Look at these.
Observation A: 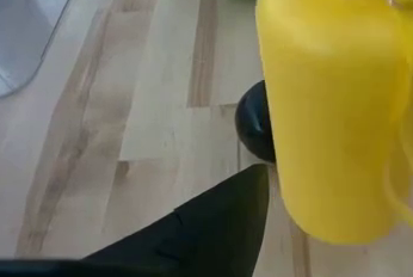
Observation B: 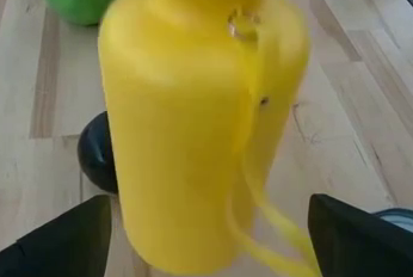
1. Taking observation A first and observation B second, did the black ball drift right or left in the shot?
left
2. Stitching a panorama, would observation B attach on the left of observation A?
no
